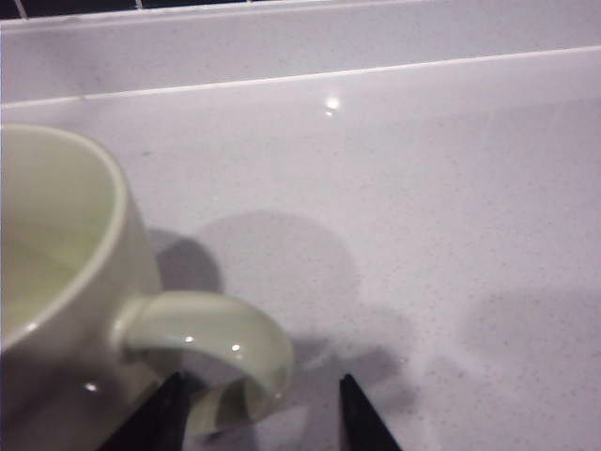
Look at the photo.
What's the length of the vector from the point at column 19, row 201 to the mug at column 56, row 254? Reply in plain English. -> The vector from the point at column 19, row 201 to the mug at column 56, row 254 has a length of 0.9 in.
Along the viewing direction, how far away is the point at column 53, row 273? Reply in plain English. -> The camera's distance to the point at column 53, row 273 comes out to 6.1 in.
